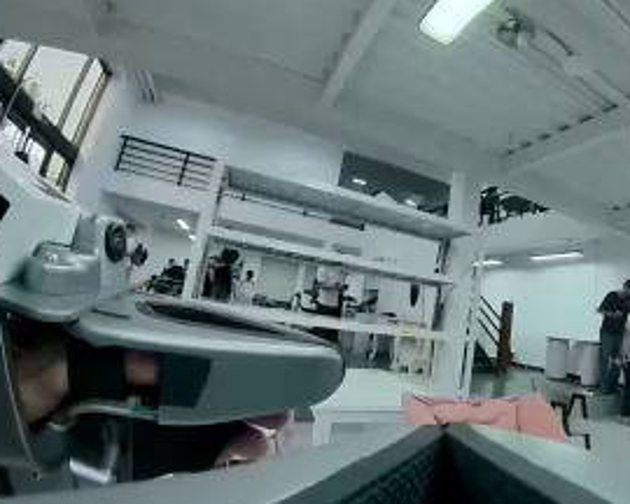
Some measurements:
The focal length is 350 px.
Q1. Depth estimate for the point at (607, 99), please. [meters] Just the number.
A1. 1.92

Q2. quick q: the point at (596, 169) under 2 meters from the cam? Answer yes or no.
A2. no

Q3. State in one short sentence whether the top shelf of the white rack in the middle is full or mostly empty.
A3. The top shelf is mostly empty.

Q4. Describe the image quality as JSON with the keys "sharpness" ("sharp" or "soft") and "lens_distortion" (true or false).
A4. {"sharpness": "soft", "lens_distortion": true}

Q5. Does the point at (500, 418) lie farther from the camera than the point at (395, 178)? Answer yes or no.
A5. no

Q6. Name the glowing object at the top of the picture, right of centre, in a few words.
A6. A ceiling light

